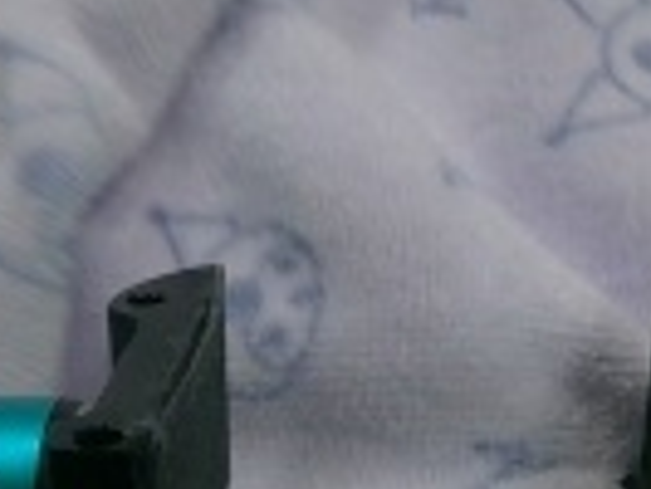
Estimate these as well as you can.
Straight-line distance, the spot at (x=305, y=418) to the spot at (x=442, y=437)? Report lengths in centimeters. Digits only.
1.7
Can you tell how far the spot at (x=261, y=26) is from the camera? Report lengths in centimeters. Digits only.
16.3
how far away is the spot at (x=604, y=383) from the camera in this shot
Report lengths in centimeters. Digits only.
12.1
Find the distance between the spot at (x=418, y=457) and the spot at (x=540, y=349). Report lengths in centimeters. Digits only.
2.0
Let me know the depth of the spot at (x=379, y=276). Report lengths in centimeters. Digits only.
12.7
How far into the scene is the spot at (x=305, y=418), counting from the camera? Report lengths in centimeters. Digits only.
12.9
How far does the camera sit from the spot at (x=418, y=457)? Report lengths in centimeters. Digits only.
12.6
